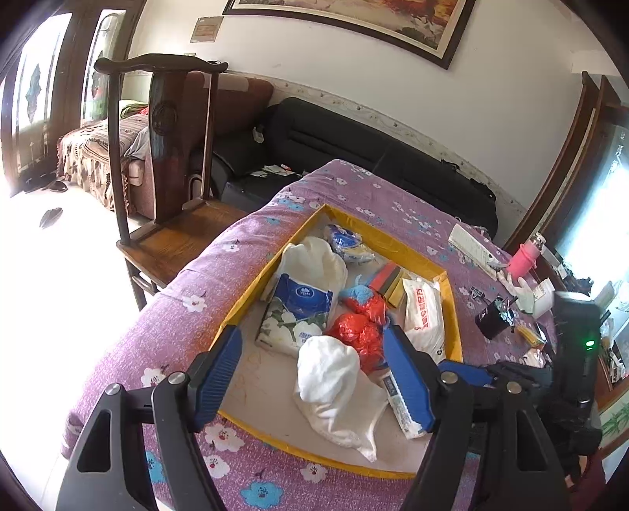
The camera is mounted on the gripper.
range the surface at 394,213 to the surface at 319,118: 1.2 metres.
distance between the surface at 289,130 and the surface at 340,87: 0.5 metres.
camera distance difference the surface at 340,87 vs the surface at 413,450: 1.3 metres.
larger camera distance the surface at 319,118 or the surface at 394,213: The surface at 319,118.
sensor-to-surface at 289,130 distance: 1.5 metres.
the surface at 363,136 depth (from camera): 1.4 metres.
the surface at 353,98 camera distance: 1.5 metres.
